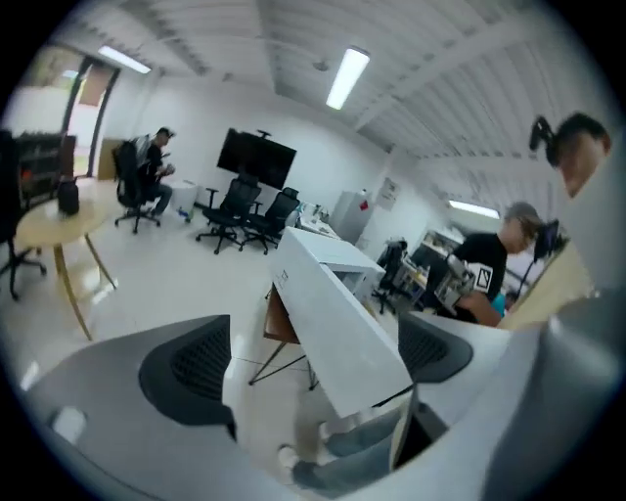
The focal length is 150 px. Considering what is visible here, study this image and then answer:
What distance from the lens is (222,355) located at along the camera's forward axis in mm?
57

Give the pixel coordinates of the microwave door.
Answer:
(337, 324)

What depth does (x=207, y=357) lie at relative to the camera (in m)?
0.047
